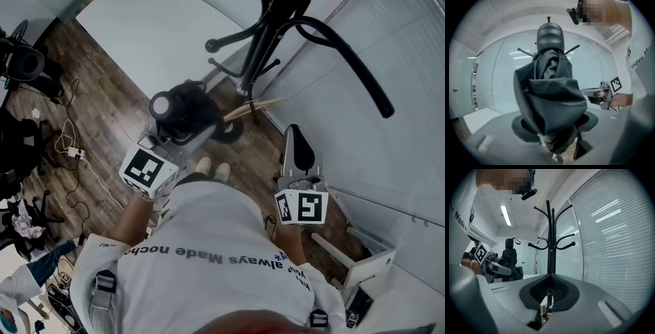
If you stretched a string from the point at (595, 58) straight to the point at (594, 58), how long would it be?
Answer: It comes to 3.9 centimetres.
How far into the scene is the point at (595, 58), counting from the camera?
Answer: I'd estimate 83.2 centimetres.
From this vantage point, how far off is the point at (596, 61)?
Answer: The camera is 83.1 centimetres from the point at (596, 61).
